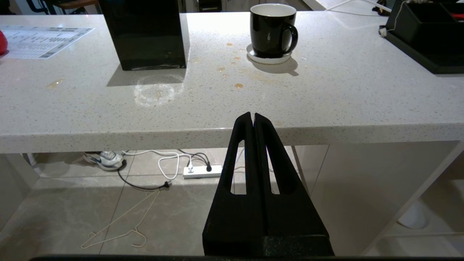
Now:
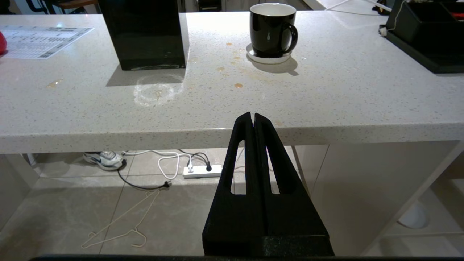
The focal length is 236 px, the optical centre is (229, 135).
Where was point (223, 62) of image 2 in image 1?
[223, 63]
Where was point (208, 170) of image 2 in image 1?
[209, 170]
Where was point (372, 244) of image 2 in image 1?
[372, 244]
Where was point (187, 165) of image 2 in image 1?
[187, 165]
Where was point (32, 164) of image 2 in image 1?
[32, 164]
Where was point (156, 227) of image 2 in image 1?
[156, 227]
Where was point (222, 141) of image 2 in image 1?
[222, 141]
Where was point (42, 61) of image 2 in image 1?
[42, 61]
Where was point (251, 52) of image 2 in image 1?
[252, 52]
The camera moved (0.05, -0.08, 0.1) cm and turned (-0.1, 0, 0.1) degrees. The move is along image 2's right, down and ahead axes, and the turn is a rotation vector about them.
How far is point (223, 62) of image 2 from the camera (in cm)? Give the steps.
In image 1: (223, 63)
Lens distortion: small
With the camera's turn undone = (223, 63) rotated by (0.1, 0, -0.1) degrees = (223, 63)
Shift in y = 63 − 62 = 1 px, too small to triangulate
Depth ≈ 51.7 cm
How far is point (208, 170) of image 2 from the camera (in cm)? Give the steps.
In image 1: (209, 170)
Lens distortion: small
With the camera's turn undone = (209, 170) rotated by (0.1, 0, -0.1) degrees = (209, 170)
Shift in x = 209 − 208 = 1 px, too small to triangulate
Depth ≈ 137.5 cm
